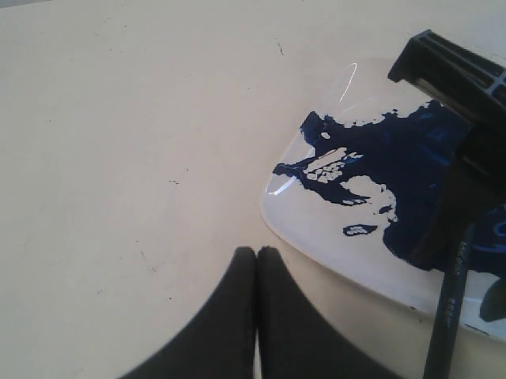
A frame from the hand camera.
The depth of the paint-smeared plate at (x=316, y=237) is 26.9cm.
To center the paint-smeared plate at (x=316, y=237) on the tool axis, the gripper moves 4.3cm to the right and 6.5cm down.
